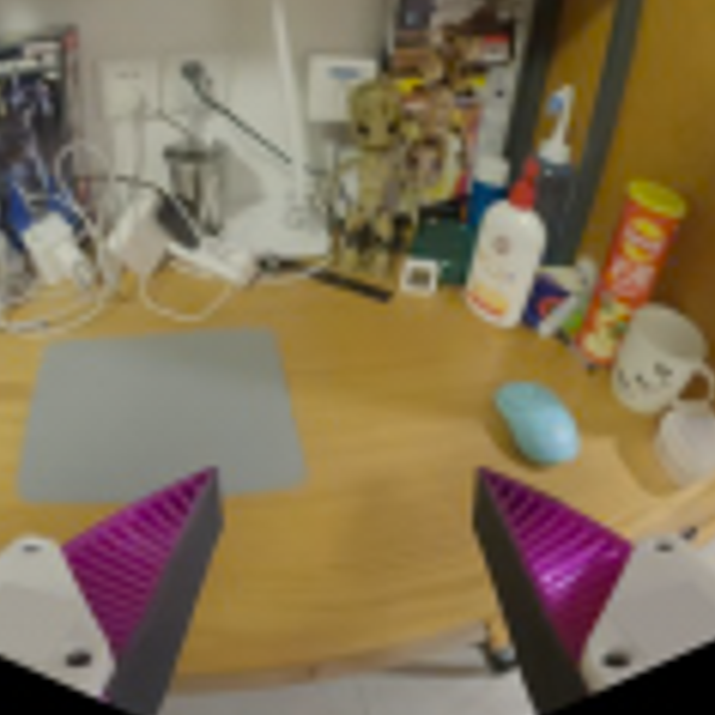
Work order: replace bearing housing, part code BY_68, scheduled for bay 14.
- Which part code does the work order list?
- BY_68
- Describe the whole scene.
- A wooden desk stands against a pale wall, with white cables and chargers at the back left and a wooden-looking figurine near the middle. Bottles, a red canister with a yellow lid and a mug are gathered on the right, while a grey mat and a light-blue mouse lie on the open part of the desk. Two gripper fingers with purple ribbed inner faces come in from the bottom corners.
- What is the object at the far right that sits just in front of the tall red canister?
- It is a white mug with dark markings on its side.
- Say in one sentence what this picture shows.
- A two-fingered gripper reaches over a wooden desk with a mat, a mouse and an assortment of items along the back.
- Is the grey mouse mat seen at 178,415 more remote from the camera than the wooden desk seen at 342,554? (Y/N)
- Y
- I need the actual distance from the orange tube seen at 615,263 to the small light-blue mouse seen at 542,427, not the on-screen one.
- 7.8 in
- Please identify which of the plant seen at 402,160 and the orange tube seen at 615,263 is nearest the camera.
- the orange tube
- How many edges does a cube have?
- Twelve edges
